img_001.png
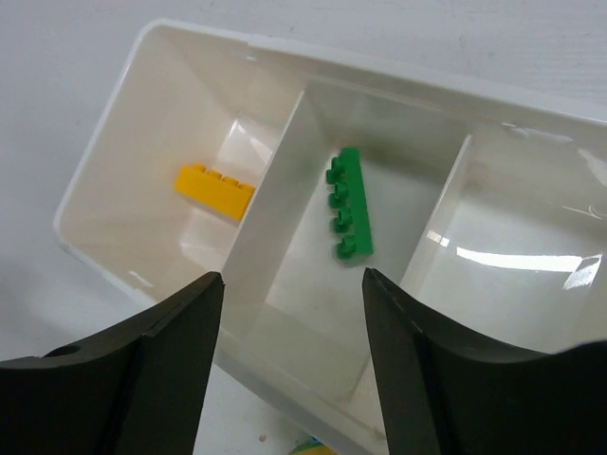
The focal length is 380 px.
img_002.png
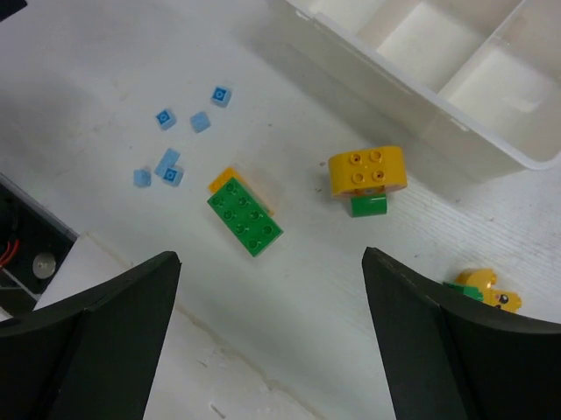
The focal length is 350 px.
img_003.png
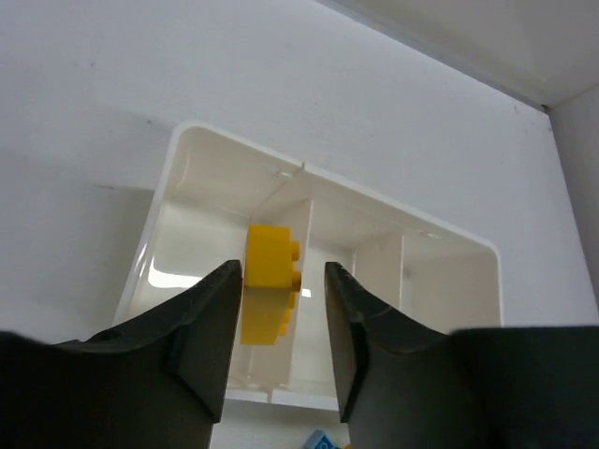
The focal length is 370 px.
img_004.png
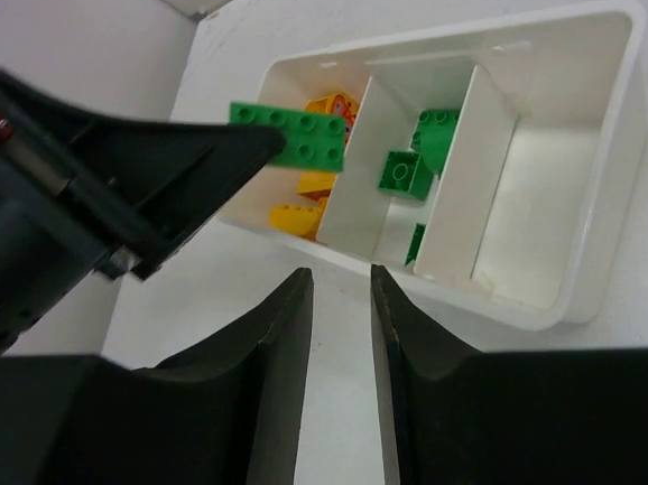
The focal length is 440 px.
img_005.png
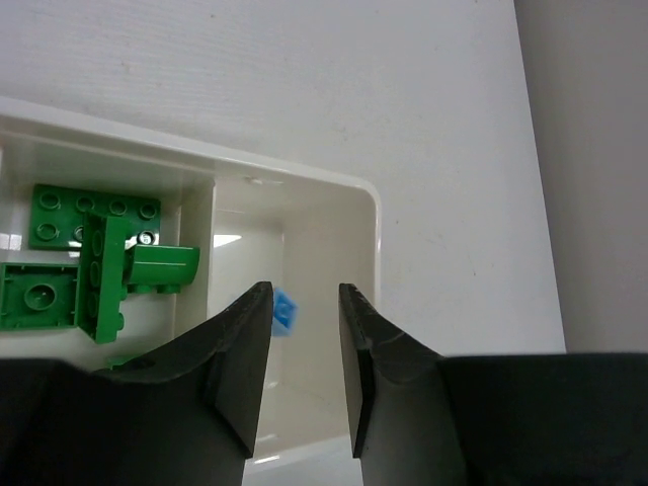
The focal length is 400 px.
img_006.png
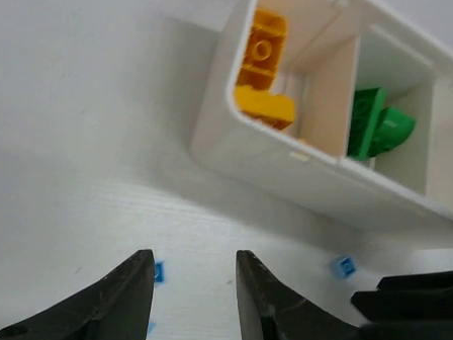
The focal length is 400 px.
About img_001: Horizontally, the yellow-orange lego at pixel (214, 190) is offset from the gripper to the left.
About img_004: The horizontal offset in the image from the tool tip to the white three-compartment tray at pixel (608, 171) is 10.9 centimeters to the right.
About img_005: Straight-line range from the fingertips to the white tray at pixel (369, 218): 9.0 centimeters.
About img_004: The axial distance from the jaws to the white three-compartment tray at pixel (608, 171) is 4.9 centimeters.
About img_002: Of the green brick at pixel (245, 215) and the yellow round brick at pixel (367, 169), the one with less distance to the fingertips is the green brick.
